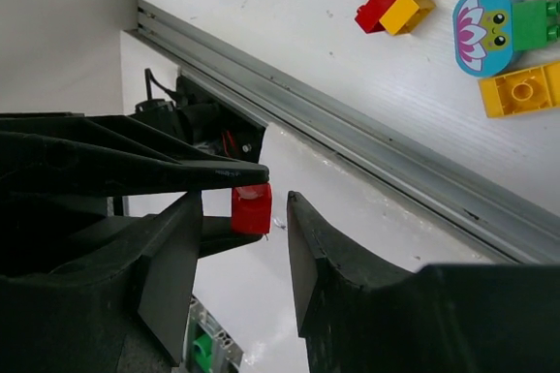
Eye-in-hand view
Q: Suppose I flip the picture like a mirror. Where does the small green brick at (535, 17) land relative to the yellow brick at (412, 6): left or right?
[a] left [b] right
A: a
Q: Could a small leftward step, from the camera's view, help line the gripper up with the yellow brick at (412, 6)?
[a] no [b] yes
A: a
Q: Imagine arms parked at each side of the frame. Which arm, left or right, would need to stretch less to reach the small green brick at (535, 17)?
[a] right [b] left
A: a
